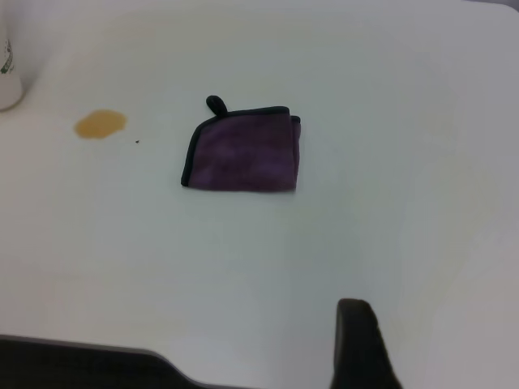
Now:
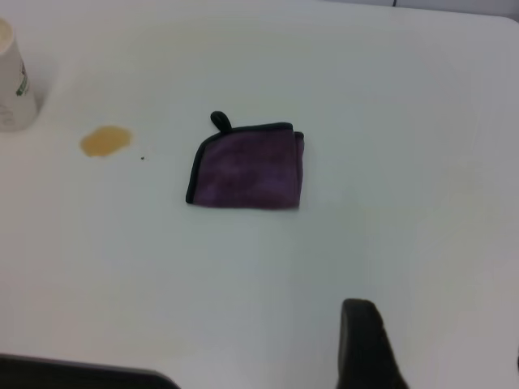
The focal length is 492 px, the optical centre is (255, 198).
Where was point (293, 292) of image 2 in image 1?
[289, 274]
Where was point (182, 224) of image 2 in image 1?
[178, 207]
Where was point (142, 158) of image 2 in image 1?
[137, 142]
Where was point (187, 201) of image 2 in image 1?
[183, 184]
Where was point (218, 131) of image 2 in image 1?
[214, 115]
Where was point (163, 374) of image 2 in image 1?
[158, 355]
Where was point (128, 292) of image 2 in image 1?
[123, 275]
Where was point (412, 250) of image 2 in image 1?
[408, 233]
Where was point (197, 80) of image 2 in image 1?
[193, 64]
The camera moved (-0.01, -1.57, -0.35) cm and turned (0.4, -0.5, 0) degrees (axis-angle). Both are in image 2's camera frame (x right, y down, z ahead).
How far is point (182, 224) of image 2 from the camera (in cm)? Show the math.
In image 1: (178, 207)
Lens distortion: small
Corrected for the turn = (178, 207) rotated by (-0.4, 0.5, 0) degrees = (182, 210)
Shift in y = 210 − 224 = -14 px
Pixels from centre = 210 − 198 = 12 px
Depth = (focal length × move down − pixels from centre × move ahead) / shift = (492 × (-1.57) − 12 × (-0.35)) / (-14) = (-772.44 − (-4.2)) / (-14) = -768.24 / (-14) = 54.9 cm
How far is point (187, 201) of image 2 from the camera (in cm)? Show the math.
In image 1: (183, 184)
Lens distortion: small
Corrected for the turn = (183, 184) rotated by (-0.4, 0.5, 0) degrees = (187, 187)
Shift in y = 187 − 201 = -14 px
Pixels from centre = 187 − 198 = -11 px
Depth = (focal length × move down − pixels from centre × move ahead) / shift = (492 × (-1.57) − (-11) × (-0.35)) / (-14) = (-772.44 − 3.85) / (-14) = -776.29 / (-14) = 55.4 cm
